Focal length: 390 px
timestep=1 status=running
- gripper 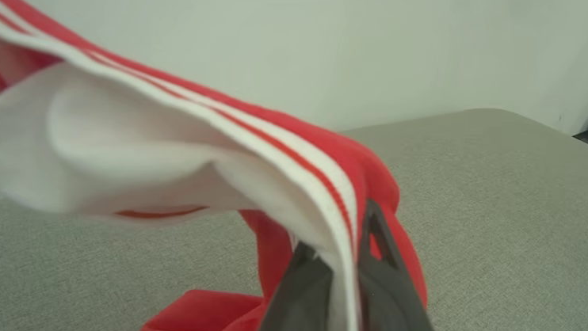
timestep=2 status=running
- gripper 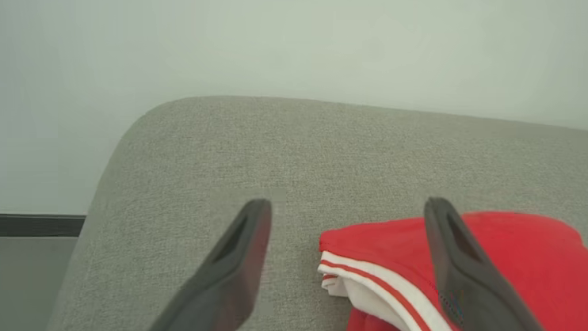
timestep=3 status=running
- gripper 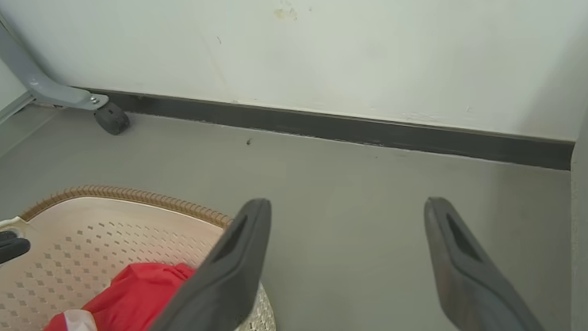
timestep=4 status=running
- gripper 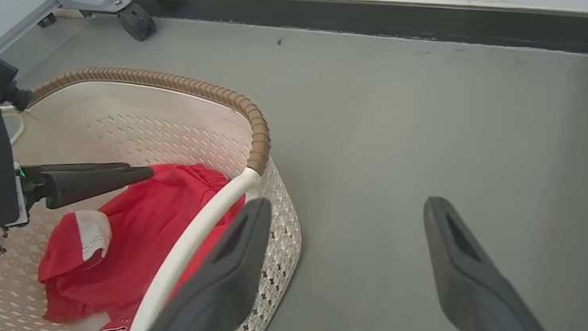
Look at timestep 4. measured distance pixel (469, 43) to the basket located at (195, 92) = 0.322 meters
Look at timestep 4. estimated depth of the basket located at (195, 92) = 0.321 meters
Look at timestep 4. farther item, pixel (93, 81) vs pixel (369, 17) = Pixel (369, 17)
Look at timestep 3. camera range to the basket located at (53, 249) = 0.460 meters
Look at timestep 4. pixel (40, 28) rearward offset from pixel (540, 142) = 0.506 meters
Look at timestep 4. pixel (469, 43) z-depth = 0.447 meters
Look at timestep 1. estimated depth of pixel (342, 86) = 0.511 meters
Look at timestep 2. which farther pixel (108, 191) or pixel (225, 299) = Pixel (108, 191)
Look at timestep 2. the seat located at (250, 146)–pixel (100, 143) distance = 0.324 meters
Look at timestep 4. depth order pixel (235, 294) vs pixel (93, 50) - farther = Pixel (93, 50)
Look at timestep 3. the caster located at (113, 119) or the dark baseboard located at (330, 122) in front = The dark baseboard
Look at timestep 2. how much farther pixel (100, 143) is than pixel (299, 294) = 0.347 meters
